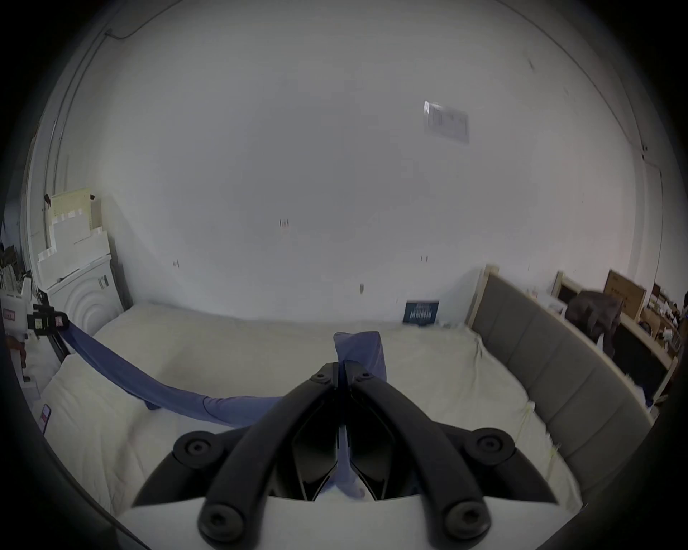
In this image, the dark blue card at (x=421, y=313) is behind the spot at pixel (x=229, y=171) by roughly 29.5cm.
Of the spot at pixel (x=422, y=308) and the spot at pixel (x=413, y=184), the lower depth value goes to the spot at pixel (x=413, y=184).
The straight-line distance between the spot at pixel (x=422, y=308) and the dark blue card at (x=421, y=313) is 3.1cm.
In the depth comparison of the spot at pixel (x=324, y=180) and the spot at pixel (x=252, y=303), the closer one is the spot at pixel (x=324, y=180).
